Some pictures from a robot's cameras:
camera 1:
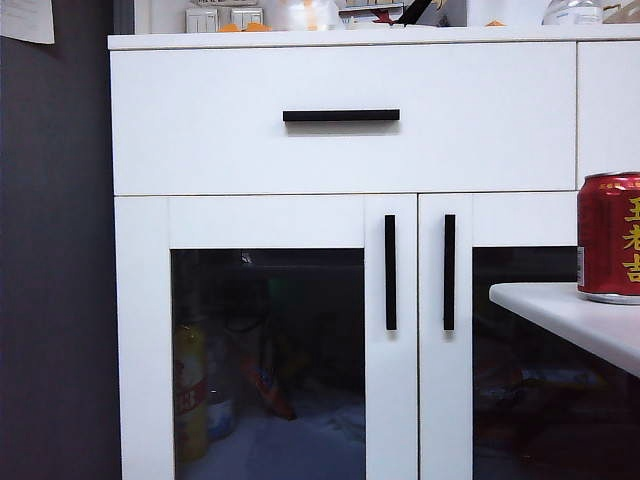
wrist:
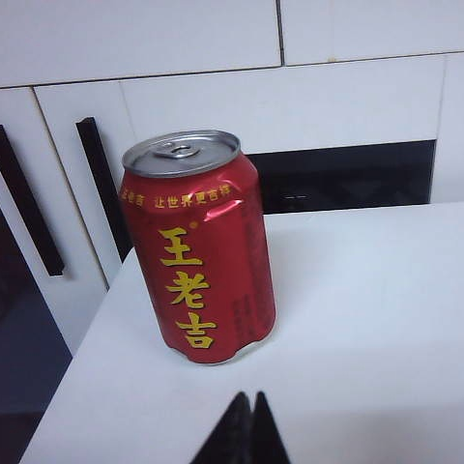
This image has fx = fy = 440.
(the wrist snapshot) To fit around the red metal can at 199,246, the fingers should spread 2.5 inches.
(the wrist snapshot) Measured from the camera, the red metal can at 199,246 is 7.7 inches away.
